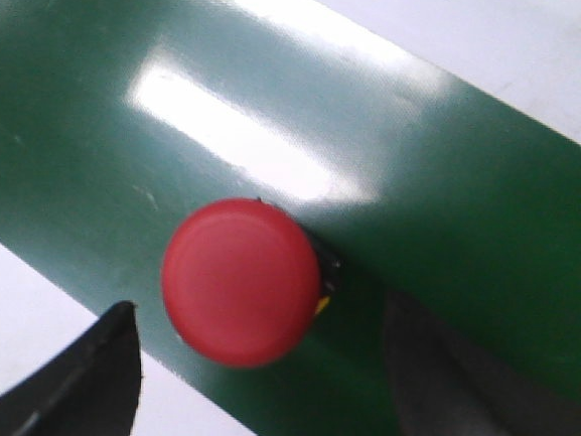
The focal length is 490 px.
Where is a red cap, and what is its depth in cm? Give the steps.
Pixel: (242, 282)
Edge pixels: (241, 198), (241, 366)
Size in the image = 366 - 198 = 168 px
Real size: about 4.0 cm
Distance = focal length * real size / size in the image = 490 * 4.0 / 168 = 11.7 cm
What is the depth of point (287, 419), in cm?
18.2
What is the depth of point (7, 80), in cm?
20.0
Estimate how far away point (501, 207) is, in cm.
17.1
